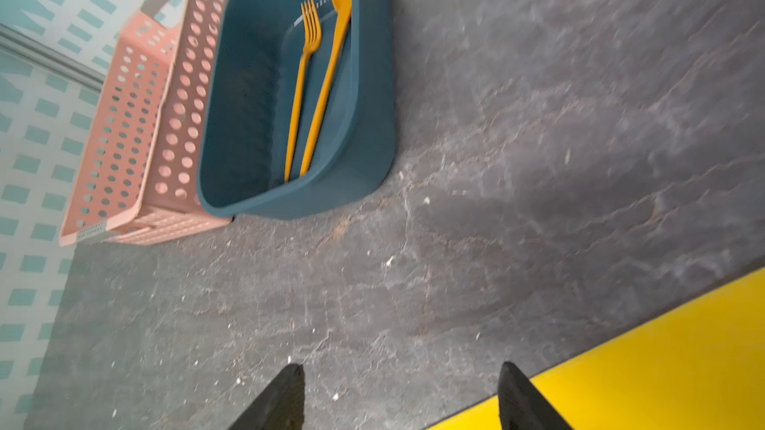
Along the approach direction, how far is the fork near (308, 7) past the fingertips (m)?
About 0.304 meters along the axis.
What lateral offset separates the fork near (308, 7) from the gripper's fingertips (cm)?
9.2 centimeters left.
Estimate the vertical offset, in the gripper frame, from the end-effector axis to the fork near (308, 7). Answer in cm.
Move 13.6 centimeters up.
